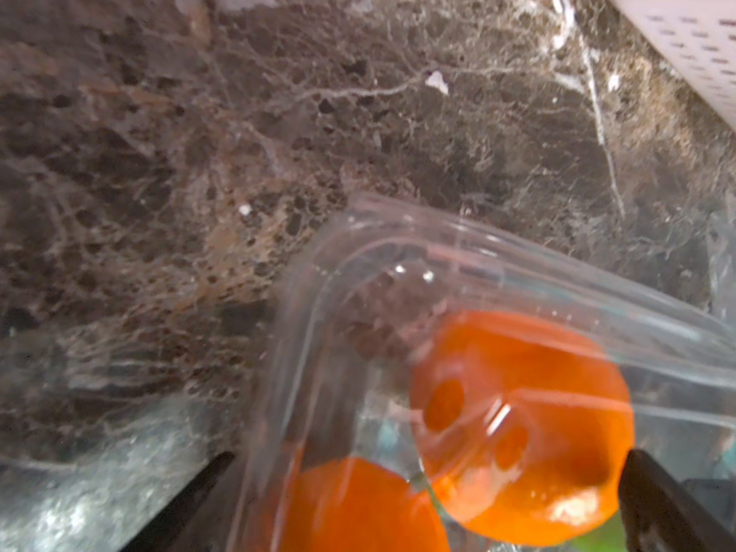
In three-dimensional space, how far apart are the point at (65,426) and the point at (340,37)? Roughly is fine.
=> ~109 mm
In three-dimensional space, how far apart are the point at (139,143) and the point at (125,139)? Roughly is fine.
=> ~3 mm
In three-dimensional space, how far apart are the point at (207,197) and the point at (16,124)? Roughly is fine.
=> ~37 mm
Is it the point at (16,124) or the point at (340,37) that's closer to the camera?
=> the point at (16,124)
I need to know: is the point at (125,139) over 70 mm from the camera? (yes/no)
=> yes
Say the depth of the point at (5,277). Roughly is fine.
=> ~100 mm
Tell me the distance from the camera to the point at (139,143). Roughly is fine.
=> ~104 mm
